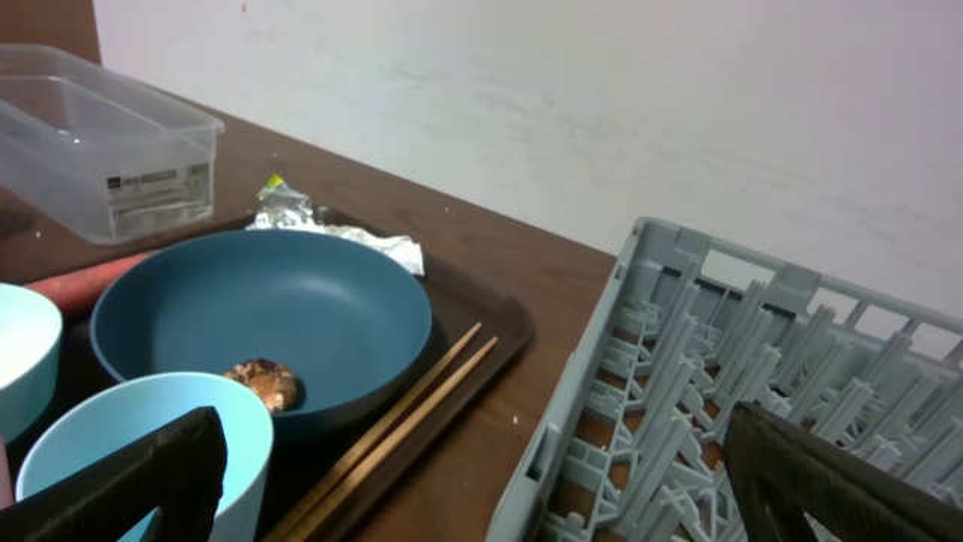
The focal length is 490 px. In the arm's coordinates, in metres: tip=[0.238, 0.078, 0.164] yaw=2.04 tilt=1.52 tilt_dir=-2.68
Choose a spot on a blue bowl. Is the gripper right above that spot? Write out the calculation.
Blue bowl: at (32, 322)
Where the gripper would land: below the picture
Offset right in the picture: about -0.234 m
Offset up in the picture: about 0.159 m
Picture right, in the arm's axes = (cos(yaw), sin(yaw)) = (cos(2.04), sin(2.04)) = (-0.452, 0.892)
Picture up, in the arm's axes = (-sin(yaw), cos(yaw)) = (-0.892, -0.452)
Move = offset right * picture right + offset up * picture up = -0.234 * (-0.452, 0.892) + 0.159 * (-0.892, -0.452) = (-0.036, -0.281) m
Goal = tip + move = (0.238, 0.078) + (-0.036, -0.281) = (0.202, -0.203) m
Length of the move = sqrt((-0.036)^2 + (-0.281)^2) = 0.283 m
Lined up (within 0.02 m)? 0.283 >= 0.02, so no
